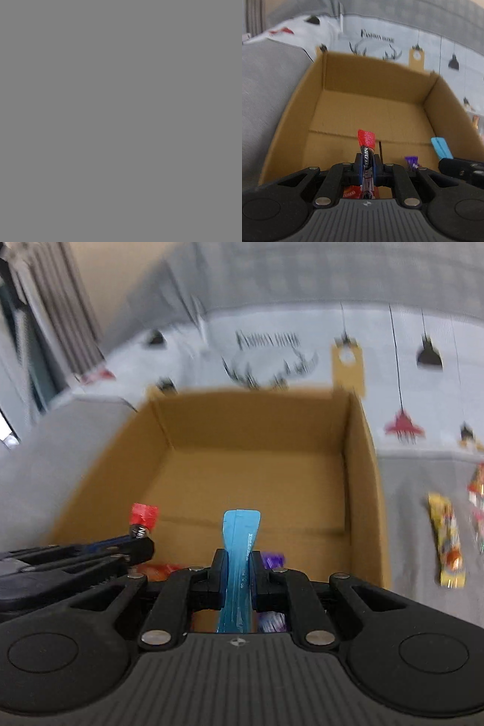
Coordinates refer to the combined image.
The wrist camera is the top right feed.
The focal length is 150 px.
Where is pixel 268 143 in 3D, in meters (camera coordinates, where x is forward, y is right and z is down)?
(0.157, -0.115, 0.027)

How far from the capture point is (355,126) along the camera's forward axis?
0.986 feet

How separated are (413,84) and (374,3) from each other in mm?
351

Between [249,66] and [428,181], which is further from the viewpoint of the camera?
[249,66]

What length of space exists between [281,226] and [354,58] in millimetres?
319

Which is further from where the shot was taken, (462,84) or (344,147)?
(462,84)

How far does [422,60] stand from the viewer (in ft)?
1.618

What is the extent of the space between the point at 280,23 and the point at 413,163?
667 millimetres

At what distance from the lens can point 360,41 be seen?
0.469m

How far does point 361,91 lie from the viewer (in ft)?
1.201

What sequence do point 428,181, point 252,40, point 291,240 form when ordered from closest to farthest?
1. point 291,240
2. point 428,181
3. point 252,40

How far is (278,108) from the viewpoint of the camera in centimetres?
18.4

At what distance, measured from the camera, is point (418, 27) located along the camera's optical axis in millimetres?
462

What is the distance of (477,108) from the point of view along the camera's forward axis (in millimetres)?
496

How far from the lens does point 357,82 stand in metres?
0.348

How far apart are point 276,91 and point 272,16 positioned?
21.29 inches

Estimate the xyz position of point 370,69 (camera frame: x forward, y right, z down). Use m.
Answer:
(0.326, 0.016, -0.115)
